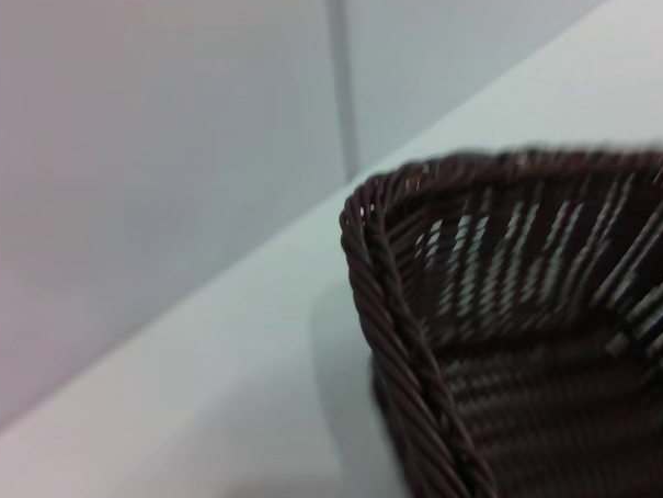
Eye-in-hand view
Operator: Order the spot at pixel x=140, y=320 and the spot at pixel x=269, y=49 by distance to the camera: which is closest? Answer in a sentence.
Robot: The nearer to the camera, of the spot at pixel x=140, y=320 and the spot at pixel x=269, y=49, is the spot at pixel x=269, y=49.
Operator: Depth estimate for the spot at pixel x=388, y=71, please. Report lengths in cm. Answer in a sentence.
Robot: From the lens, the spot at pixel x=388, y=71 is about 41.9cm away.
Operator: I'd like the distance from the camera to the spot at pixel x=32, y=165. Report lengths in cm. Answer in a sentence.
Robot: The spot at pixel x=32, y=165 appears at a camera distance of 29.4cm.
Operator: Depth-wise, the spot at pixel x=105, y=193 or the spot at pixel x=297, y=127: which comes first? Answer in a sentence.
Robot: Weighing the spot at pixel x=105, y=193 against the spot at pixel x=297, y=127 for camera distance, the nearer is the spot at pixel x=105, y=193.
